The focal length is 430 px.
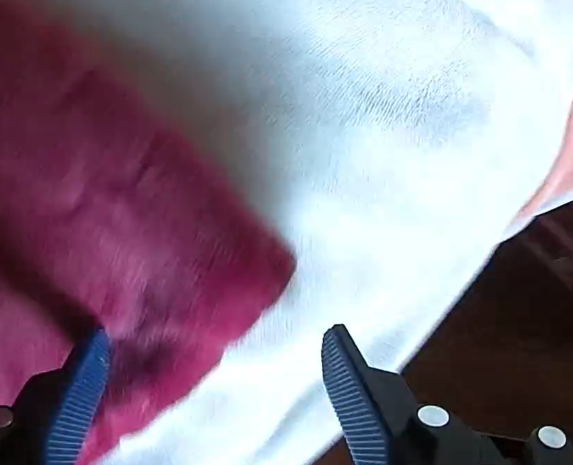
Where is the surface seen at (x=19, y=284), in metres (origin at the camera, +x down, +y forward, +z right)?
(0.015, 0.104, -0.074)

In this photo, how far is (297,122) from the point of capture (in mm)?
127

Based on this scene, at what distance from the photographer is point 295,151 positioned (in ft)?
0.420

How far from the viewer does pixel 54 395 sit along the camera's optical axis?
3.22 inches

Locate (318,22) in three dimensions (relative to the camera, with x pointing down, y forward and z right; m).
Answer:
(-0.063, 0.120, 0.012)

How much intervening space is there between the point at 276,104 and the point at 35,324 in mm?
95

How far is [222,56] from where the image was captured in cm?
11.5

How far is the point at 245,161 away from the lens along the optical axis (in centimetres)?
12.5

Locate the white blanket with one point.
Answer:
(356, 35)

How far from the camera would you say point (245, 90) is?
0.394 ft

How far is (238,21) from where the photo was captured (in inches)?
4.48

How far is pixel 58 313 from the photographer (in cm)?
10.9
